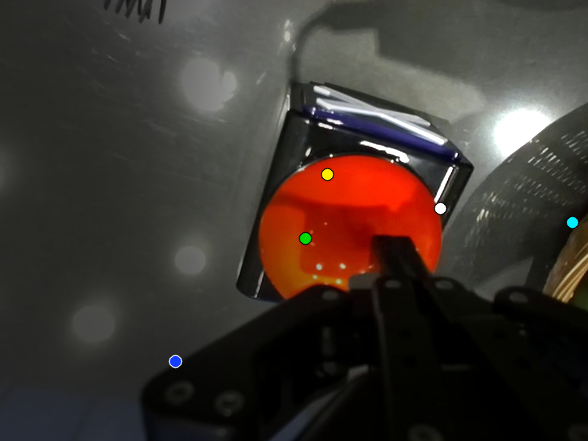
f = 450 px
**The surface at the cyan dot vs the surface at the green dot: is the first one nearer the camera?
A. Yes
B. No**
B

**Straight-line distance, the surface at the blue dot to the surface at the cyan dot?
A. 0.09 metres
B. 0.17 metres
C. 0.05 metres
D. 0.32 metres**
D

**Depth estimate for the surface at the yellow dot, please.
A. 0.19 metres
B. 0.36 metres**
A

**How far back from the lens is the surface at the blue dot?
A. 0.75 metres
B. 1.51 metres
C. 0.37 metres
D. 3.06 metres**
C

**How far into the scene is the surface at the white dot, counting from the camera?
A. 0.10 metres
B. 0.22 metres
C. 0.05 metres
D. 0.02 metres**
B

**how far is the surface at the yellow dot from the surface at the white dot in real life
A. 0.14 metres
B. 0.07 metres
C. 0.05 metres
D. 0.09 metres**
B

